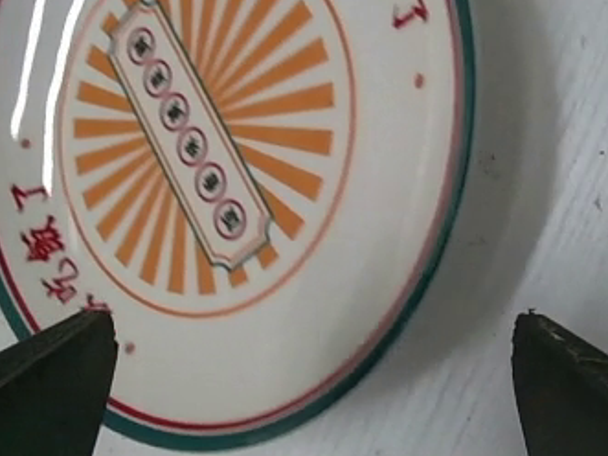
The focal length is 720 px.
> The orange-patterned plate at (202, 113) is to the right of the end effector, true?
Nope.
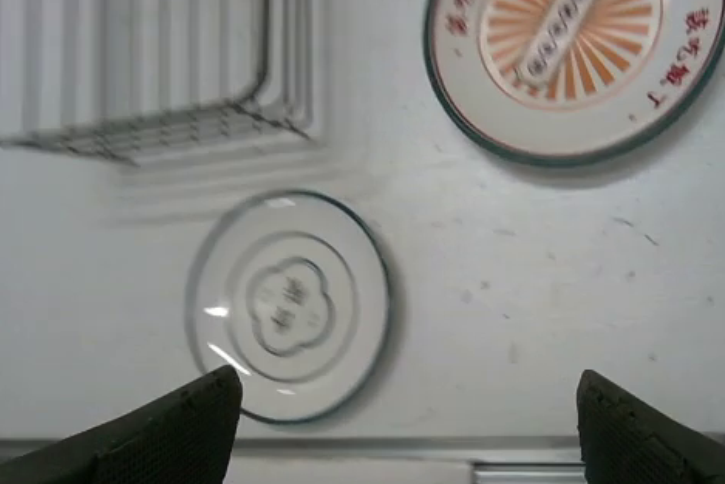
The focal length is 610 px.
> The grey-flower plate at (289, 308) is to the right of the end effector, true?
Nope.
